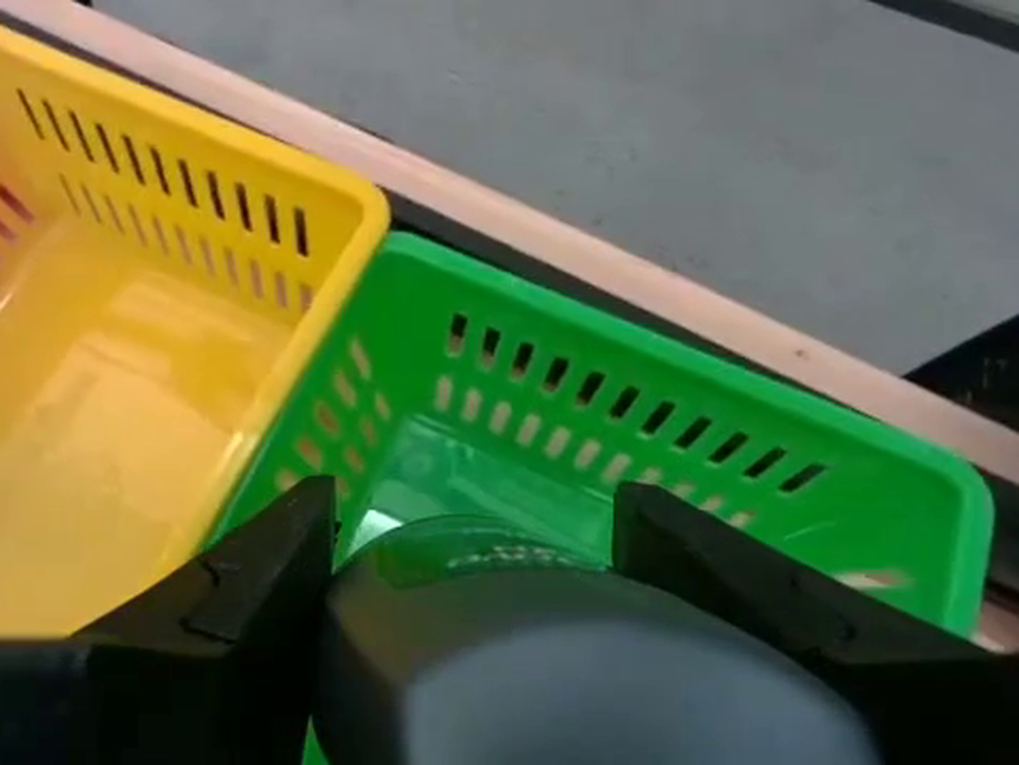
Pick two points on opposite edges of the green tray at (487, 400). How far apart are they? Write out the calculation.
Real size: about 11.4 cm
Opposite edges: (299, 382), (990, 522)
Apparent size = sqrt((990 - 299)^2 + (522 - 382)^2) = 705 px
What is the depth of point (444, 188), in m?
0.190
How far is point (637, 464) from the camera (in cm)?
14.7
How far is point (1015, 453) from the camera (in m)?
0.165
